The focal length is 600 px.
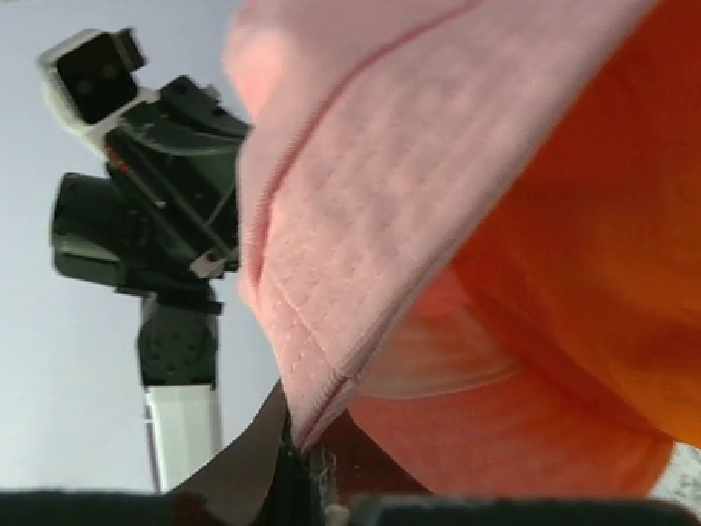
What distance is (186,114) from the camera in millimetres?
324

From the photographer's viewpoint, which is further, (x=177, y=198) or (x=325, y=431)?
(x=177, y=198)

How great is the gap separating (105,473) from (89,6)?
0.72 meters

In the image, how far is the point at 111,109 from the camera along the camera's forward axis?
13.41 inches

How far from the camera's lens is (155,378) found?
0.43 m

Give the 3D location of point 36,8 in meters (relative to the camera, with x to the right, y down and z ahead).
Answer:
(-0.456, -0.370, 0.851)

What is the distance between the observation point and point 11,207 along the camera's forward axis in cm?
89.0

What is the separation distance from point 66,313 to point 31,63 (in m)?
0.38

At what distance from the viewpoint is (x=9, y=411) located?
92.7cm

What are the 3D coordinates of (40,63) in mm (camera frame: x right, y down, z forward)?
(-173, -111, 327)

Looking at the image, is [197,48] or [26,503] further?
[197,48]

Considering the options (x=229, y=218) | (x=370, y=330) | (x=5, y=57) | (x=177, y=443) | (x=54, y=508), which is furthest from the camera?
(x=5, y=57)

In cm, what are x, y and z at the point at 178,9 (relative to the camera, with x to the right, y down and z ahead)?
(-24.9, -36.6, 86.6)

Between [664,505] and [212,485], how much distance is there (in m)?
0.05

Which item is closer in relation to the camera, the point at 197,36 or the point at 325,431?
the point at 325,431

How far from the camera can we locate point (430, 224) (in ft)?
0.31

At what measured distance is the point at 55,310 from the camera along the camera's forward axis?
911 millimetres

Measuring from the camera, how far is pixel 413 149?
10.2cm

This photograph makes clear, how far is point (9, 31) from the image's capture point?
0.85 m

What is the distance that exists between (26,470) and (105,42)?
86.2cm

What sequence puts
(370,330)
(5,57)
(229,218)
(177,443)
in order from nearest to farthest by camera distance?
1. (370,330)
2. (229,218)
3. (177,443)
4. (5,57)

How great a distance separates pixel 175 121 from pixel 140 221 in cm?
9.2

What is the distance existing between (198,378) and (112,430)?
59.1cm
